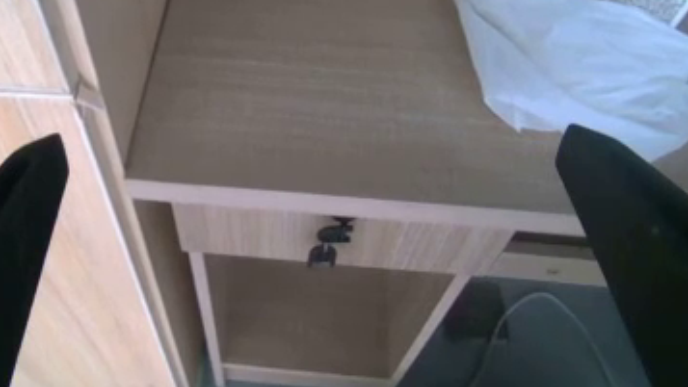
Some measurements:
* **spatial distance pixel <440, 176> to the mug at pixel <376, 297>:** not in the image
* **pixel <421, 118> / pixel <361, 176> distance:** 8 centimetres
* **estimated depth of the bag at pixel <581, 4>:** 49 centimetres
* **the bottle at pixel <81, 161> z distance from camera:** no bottle in view
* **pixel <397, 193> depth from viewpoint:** 50 centimetres
